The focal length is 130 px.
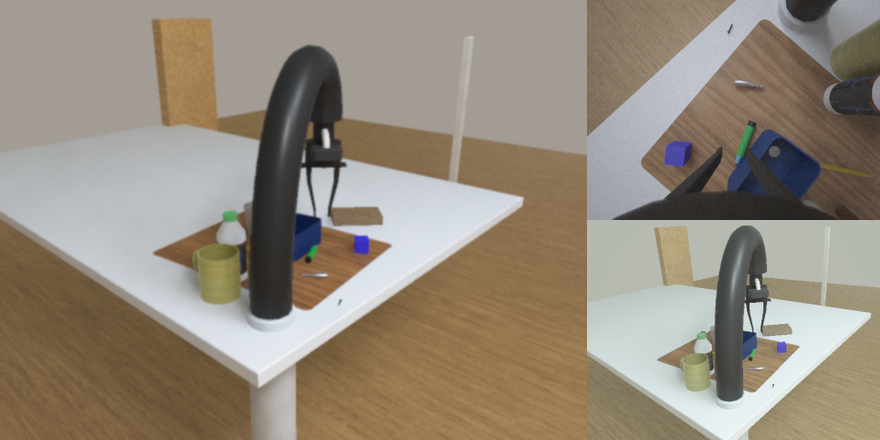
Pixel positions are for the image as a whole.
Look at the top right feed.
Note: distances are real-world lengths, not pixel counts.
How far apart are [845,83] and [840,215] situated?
0.771ft

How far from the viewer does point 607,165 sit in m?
0.25

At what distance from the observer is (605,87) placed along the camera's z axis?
3.203 feet

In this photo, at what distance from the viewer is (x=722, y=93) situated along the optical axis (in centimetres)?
24.3

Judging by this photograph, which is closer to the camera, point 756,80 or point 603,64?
point 756,80

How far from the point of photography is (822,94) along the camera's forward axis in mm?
242

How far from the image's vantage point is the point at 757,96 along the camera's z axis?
24.3cm

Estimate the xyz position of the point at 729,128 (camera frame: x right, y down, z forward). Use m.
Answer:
(-0.007, 0.034, 0.244)

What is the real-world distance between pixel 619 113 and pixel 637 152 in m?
0.08

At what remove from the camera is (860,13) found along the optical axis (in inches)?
9.50

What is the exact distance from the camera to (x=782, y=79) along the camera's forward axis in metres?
0.24

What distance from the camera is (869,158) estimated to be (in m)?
0.24

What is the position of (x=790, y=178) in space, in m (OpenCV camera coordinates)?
(0.100, 0.120, 0.224)

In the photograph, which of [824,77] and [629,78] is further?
[629,78]

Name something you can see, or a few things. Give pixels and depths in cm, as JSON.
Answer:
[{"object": "plug", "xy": [745, 83], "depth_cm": 23.0}, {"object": "cube", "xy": [677, 153], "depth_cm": 21.2}, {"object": "pencil", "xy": [845, 170], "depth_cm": 23.4}, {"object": "marker", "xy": [745, 141], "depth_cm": 22.9}, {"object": "bolt", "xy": [729, 29], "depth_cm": 23.9}, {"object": "bin", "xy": [781, 165], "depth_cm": 24.0}]

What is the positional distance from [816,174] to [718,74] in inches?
8.86

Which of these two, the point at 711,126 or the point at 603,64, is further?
the point at 603,64

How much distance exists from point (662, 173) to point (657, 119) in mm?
103
